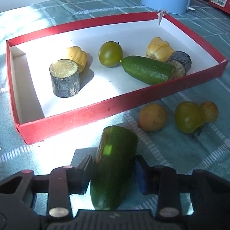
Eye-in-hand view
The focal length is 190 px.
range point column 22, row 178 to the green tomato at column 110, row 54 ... 20 centimeters.
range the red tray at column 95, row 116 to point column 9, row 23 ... 37 centimeters.
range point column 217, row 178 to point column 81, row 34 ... 31 centimeters.
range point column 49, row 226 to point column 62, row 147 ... 13 centimeters.
